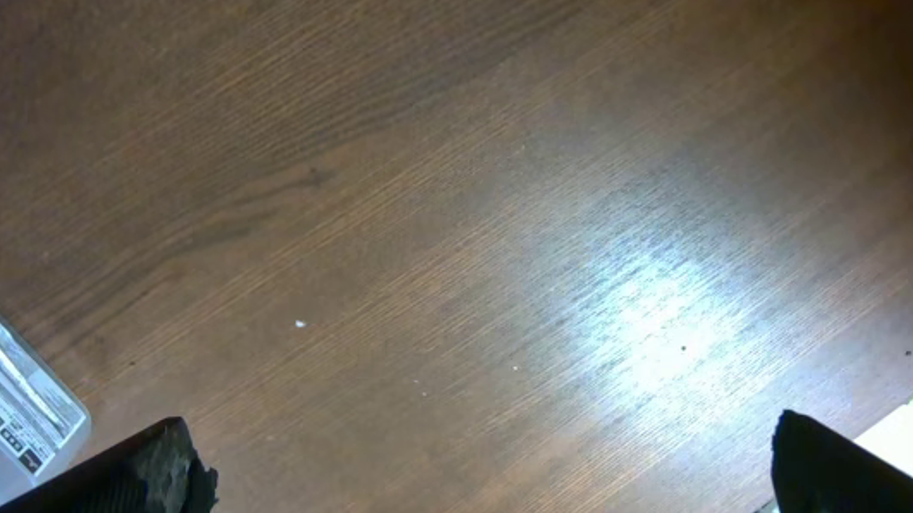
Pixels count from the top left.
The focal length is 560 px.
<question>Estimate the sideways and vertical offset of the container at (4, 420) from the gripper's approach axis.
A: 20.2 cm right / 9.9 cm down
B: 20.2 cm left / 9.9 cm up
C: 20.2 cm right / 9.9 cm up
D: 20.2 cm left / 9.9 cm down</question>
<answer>D</answer>
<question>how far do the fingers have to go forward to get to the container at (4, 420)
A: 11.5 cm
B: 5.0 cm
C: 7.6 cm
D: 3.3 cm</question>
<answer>A</answer>
